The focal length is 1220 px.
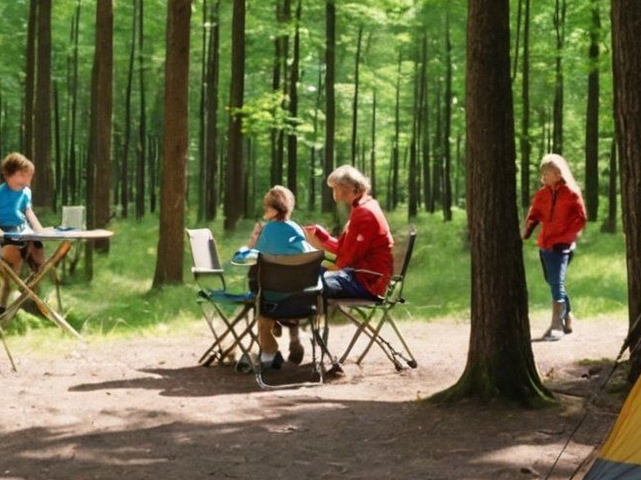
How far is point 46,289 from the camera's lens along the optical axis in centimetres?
1374

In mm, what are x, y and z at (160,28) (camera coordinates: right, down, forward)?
(-3846, -5050, 28877)

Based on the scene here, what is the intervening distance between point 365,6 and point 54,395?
15120 millimetres

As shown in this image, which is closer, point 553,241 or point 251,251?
point 251,251

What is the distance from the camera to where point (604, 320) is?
42.1ft

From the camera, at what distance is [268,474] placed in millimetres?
6309

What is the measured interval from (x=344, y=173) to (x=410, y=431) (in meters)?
2.77

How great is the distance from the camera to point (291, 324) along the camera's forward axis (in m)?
9.35

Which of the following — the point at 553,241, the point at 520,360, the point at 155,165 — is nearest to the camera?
the point at 520,360

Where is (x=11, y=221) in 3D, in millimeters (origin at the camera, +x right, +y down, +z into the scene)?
(-2822, -170, 10953)

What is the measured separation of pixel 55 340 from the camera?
10.6 m

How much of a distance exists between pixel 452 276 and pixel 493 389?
8.83 meters

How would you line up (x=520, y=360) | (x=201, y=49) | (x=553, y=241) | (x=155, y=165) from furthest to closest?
1. (x=155, y=165)
2. (x=201, y=49)
3. (x=553, y=241)
4. (x=520, y=360)

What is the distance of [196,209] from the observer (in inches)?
1294

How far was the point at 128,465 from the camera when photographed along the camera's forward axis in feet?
21.1

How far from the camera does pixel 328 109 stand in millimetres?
23949

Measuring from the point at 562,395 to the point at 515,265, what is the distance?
108 centimetres

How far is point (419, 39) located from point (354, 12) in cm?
747

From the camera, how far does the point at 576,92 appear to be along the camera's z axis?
33.0m

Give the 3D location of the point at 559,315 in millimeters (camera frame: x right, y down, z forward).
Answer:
(2178, 690, 11453)

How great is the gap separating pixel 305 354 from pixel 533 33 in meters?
16.7

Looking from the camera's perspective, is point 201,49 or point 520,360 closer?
point 520,360
